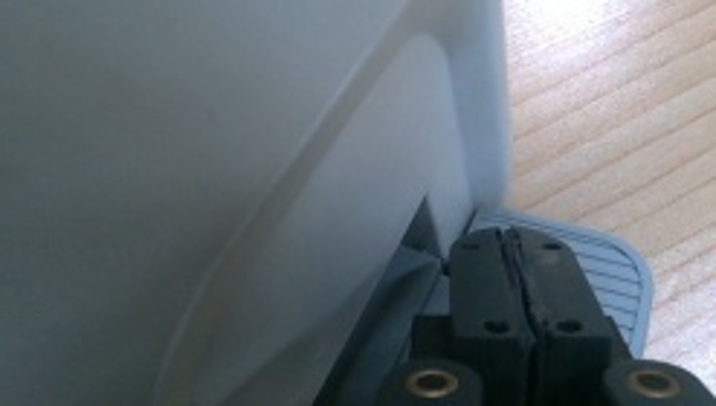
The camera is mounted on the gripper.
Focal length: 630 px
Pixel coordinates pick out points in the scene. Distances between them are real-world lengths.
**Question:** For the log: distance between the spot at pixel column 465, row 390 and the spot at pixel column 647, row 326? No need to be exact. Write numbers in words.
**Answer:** seven centimetres

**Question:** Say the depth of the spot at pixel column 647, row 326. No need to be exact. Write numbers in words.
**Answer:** eleven centimetres

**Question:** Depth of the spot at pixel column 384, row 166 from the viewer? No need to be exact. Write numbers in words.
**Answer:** eight centimetres

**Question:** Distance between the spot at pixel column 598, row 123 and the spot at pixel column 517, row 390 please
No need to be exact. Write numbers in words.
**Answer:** ten centimetres

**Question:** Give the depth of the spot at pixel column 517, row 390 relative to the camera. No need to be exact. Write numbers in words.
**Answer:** seven centimetres

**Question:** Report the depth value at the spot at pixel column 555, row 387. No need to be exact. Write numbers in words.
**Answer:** seven centimetres

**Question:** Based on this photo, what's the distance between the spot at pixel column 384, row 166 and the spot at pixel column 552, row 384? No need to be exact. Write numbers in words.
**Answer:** three centimetres

